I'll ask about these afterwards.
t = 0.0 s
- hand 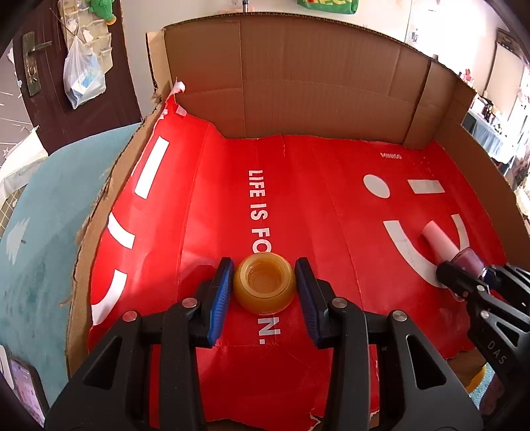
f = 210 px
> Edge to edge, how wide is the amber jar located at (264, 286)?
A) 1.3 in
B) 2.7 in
A
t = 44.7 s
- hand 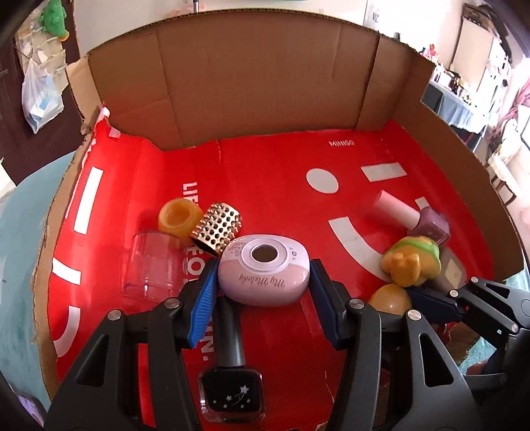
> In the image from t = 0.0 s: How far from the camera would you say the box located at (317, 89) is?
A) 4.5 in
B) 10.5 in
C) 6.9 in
C
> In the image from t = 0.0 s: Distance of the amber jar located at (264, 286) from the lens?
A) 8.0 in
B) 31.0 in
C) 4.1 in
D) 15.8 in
C
